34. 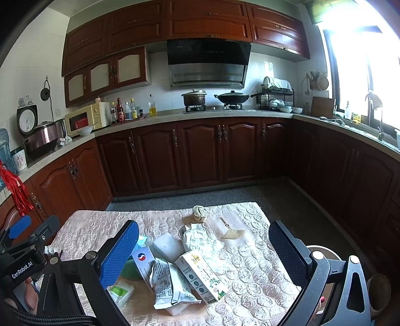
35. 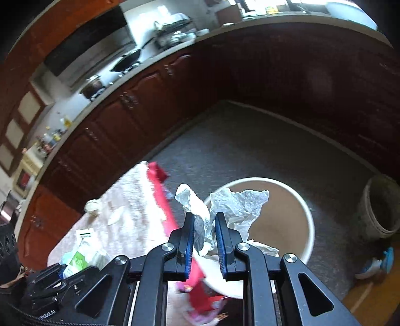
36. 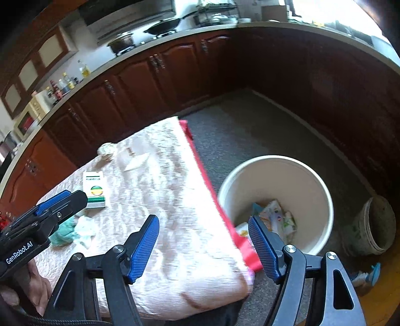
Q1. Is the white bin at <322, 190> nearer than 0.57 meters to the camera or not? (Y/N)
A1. Y

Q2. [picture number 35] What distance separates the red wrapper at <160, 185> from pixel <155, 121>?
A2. 1.062 meters

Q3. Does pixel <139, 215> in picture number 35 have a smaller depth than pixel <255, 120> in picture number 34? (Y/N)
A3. Y

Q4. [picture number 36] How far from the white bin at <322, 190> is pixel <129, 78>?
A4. 1.369 meters

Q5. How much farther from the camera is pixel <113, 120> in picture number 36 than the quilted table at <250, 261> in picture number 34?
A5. 0.805 meters

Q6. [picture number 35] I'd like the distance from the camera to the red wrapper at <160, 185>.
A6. 0.432 meters

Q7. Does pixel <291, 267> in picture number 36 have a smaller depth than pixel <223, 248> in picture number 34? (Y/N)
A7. Y

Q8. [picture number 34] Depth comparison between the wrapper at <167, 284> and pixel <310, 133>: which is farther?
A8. pixel <310, 133>

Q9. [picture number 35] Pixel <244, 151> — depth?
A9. 1.058 meters

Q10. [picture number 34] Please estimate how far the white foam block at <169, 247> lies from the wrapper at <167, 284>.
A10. 0.144 meters

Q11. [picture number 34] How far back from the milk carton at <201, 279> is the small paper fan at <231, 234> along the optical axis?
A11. 0.179 meters

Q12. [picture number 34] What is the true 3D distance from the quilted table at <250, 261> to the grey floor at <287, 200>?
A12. 1.264 meters

